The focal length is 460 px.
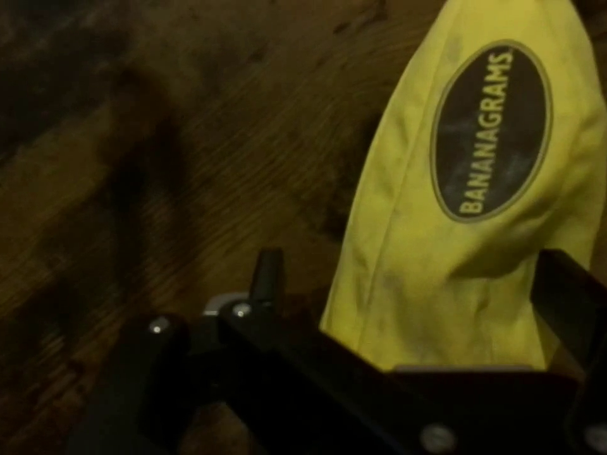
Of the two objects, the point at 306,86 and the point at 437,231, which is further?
the point at 306,86

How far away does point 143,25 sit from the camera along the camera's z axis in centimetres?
17.2

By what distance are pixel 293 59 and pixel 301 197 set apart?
52mm

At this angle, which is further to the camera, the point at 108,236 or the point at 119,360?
the point at 108,236

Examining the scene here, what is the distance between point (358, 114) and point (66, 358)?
0.502ft

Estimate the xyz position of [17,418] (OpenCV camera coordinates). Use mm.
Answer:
(-118, 79, 198)

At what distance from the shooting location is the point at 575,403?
0.074 metres

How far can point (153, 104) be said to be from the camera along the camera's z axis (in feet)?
0.579

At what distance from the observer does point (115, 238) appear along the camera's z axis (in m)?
0.185

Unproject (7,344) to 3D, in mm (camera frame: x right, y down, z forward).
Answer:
(-119, 47, 193)

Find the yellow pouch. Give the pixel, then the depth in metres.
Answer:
(473,246), 0.143 metres

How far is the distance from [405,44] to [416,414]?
0.142 m

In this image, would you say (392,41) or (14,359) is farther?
(14,359)

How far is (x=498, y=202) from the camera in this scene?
0.140m

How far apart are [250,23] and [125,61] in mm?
48

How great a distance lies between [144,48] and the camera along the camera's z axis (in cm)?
17.3

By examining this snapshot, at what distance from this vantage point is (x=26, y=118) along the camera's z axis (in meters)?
0.177

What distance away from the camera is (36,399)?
0.197m
